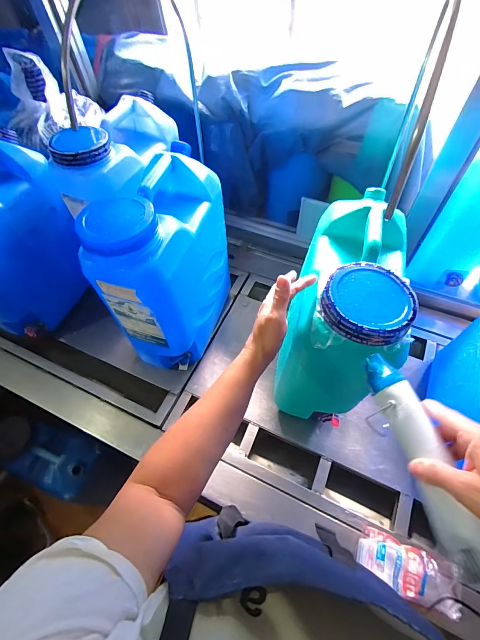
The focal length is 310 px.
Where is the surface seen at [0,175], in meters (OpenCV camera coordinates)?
(-0.547, -0.329, 0.718)

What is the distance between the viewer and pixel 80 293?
0.915 m

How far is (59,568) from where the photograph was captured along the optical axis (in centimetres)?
20.9

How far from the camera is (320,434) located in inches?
29.15

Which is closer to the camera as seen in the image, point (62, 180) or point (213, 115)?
point (62, 180)

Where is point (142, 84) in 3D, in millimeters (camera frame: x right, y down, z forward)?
(-304, -735, 982)

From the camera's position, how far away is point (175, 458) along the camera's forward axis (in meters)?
0.345

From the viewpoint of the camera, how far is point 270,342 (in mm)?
413

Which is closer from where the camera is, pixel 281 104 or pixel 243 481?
pixel 243 481

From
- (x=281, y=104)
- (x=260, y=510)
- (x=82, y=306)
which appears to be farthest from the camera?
(x=82, y=306)

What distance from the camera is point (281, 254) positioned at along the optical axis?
1083mm

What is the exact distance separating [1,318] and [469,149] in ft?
3.696

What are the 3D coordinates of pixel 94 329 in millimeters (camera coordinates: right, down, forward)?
(-428, 27, 928)

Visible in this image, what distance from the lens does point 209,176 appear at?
63.2cm

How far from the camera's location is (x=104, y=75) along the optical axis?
3.172ft

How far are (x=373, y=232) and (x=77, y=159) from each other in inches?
22.82

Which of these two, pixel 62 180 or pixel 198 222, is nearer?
pixel 198 222

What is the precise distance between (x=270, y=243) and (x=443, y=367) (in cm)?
66.3

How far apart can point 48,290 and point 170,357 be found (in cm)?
40.2

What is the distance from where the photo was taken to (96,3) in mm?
899

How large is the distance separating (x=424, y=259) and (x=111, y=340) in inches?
35.63

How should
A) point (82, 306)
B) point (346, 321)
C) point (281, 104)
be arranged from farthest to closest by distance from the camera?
point (82, 306)
point (281, 104)
point (346, 321)

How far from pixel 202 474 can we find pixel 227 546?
0.110 meters
